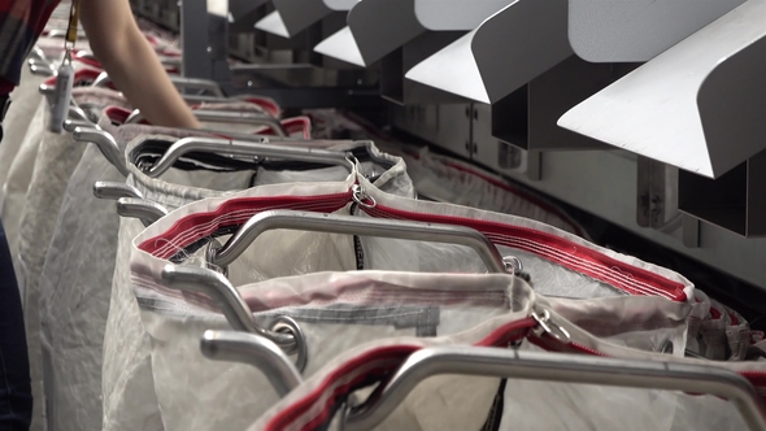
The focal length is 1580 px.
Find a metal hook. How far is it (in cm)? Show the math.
Position in the image: (223, 300)
Endpoints: (166, 265), (299, 347)
Size in the image = √((299 - 166)² + (347 - 265)²) = 156 px
Actual size ≈ 14.8 cm
Distance = focal length · actual size / size in the image = 1580 · 14.8 / 156 = 149.9 cm
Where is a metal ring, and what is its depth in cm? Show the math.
Position in the image: (296, 336)
Endpoints: (281, 316), (305, 368)
Size in the image = √((305 - 281)² + (368 - 316)²) = 57 px
Actual size ≈ 5.5 cm
Distance = focal length · actual size / size in the image = 1580 · 5.5 / 57 = 152.5 cm
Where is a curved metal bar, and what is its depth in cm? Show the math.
Position in the image: (357, 227)
Endpoints: (233, 235), (495, 248)
Size in the image = √((495 - 233)² + (248 - 235)²) = 262 px
Actual size ≈ 28.1 cm
Distance = focal length · actual size / size in the image = 1580 · 28.1 / 262 = 169.5 cm
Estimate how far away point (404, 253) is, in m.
1.917
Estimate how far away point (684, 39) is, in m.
1.714
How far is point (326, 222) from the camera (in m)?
1.692
